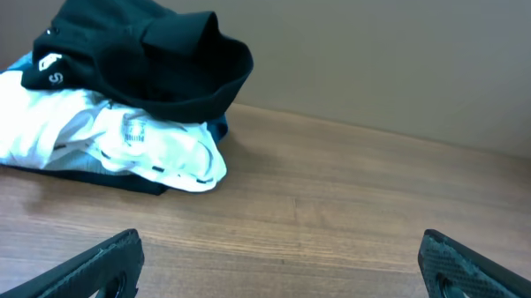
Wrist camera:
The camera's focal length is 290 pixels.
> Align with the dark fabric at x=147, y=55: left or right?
Left, no doubt.
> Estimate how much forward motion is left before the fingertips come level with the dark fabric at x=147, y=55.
It's 23.0cm.
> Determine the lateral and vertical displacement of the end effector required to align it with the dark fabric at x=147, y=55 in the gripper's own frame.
The gripper should go 13.8cm left and 2.4cm up.
